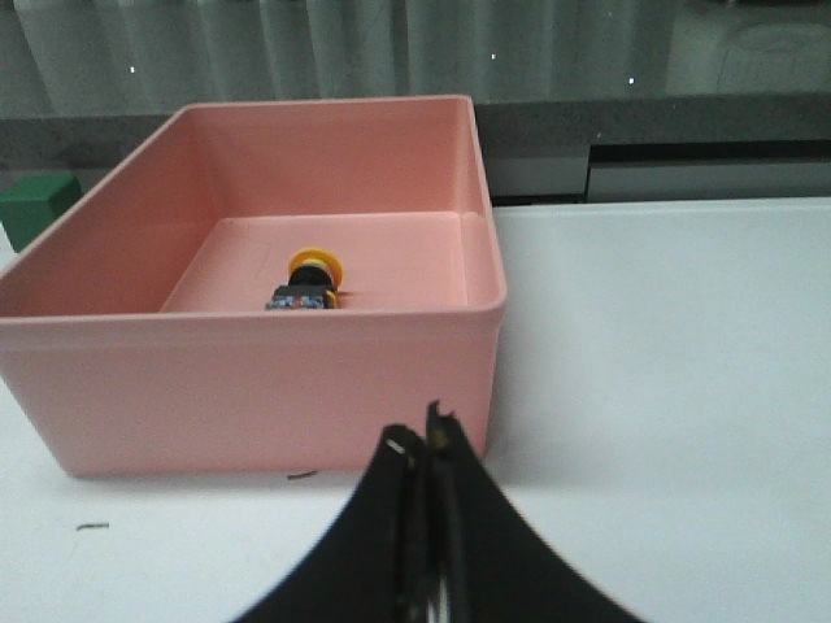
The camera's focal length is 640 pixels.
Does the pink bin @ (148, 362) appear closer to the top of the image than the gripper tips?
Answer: Yes.
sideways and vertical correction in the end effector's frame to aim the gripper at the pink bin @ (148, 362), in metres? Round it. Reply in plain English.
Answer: The sideways and vertical offset from the gripper's axis to the pink bin @ (148, 362) is 0.12 metres to the left and 0.06 metres down.
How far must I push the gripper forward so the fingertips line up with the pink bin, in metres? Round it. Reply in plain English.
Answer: Measured along the approach axis, the fingertips are short of the pink bin by 0.16 metres.
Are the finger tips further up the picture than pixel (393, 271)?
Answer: No.
